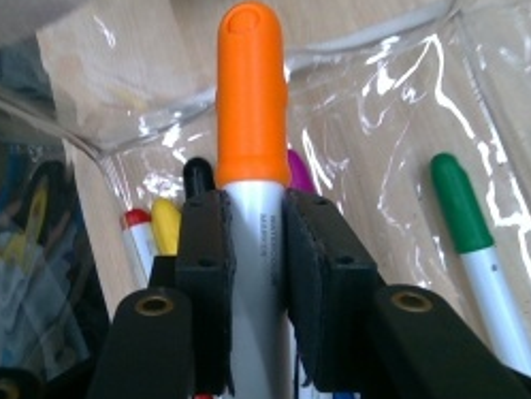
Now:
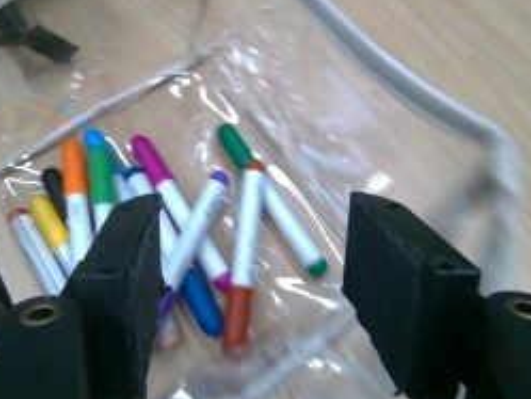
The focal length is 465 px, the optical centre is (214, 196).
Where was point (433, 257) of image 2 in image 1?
on the gripper
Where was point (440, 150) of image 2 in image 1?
out of view
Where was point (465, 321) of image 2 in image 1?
on the gripper
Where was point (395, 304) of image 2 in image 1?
on the gripper
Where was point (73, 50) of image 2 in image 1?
out of view
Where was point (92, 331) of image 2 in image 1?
on the gripper
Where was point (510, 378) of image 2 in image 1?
on the gripper
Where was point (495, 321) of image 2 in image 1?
on the gripper
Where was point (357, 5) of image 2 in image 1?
out of view
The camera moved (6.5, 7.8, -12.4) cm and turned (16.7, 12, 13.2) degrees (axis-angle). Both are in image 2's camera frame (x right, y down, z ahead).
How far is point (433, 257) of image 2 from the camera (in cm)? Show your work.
In image 1: it moves with the camera, so can't triangulate
Depth ≈ 7.3 cm
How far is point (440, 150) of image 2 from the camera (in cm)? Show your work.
In image 1: out of view, so can't triangulate
Depth ≈ 36.1 cm
